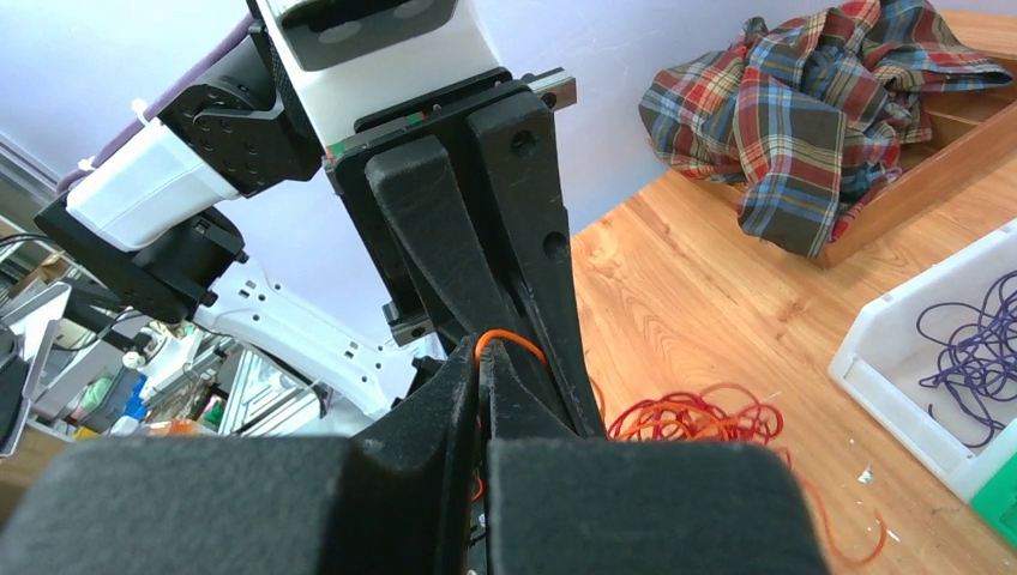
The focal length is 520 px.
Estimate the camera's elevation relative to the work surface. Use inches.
17.6 in
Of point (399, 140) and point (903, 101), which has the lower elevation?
point (903, 101)
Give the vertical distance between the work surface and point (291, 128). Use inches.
16.2 in
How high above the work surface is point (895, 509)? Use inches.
0.0 in
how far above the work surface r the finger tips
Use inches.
13.9 in
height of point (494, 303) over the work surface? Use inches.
14.0 in
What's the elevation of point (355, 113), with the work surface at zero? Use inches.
16.5 in
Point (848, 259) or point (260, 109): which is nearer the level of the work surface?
point (848, 259)
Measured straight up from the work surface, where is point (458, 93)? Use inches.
15.9 in
